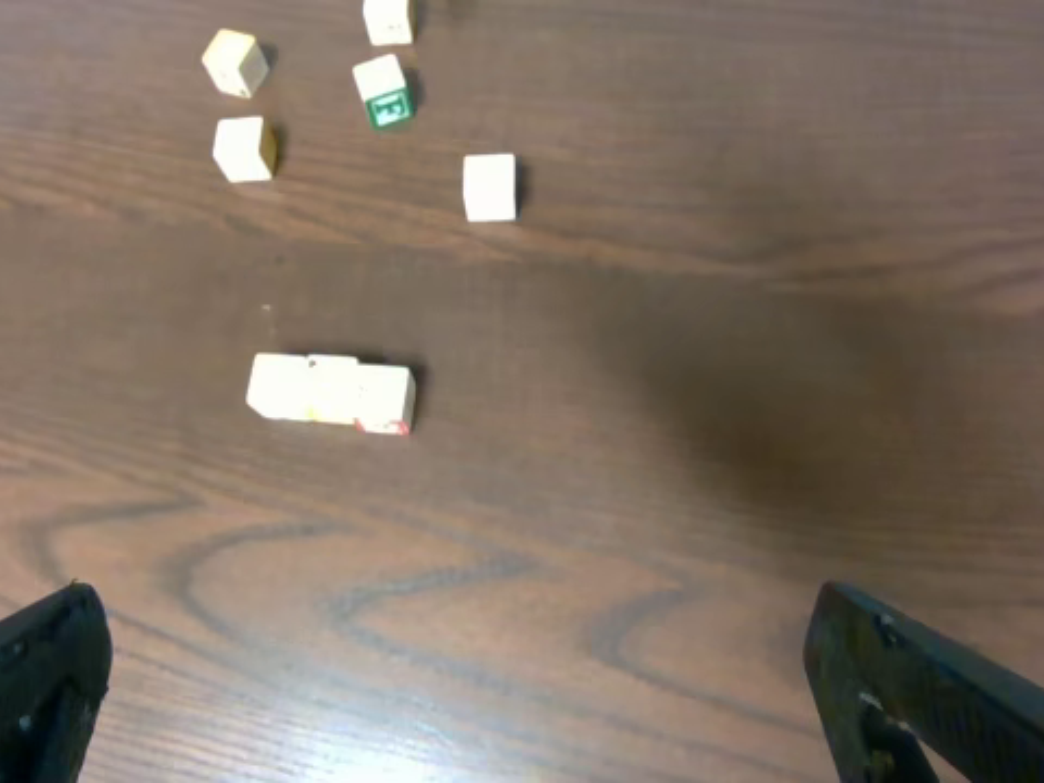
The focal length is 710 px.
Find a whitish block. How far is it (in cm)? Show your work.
Location: (238, 66)
Edge pixels: (215, 84), (258, 41)
Span in pixels = √((258 - 215)² + (84 - 41)²) = 61 px
True span ≈ 4.3 cm
Distance = focal length × true span / span in pixels = 710 × 4.3 / 61 = 50.0 cm
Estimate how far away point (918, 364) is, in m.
0.38
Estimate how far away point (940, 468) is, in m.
0.36
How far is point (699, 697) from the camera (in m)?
0.34
